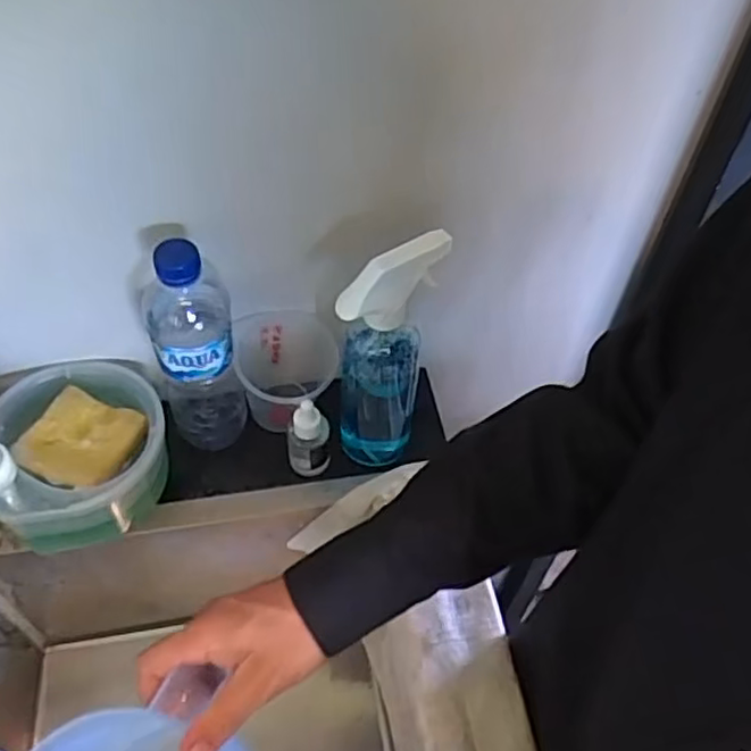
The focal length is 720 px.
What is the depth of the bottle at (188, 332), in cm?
59.1
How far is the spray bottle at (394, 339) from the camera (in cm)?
59.6
